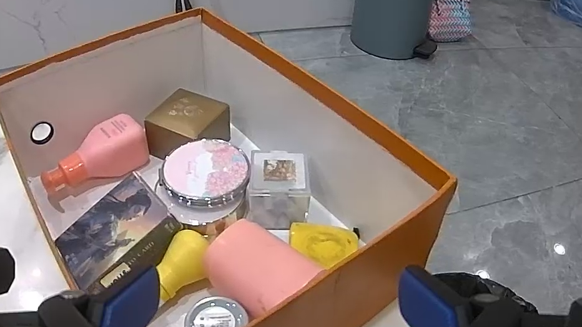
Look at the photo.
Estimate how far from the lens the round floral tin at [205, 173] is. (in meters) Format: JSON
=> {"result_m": 0.364}
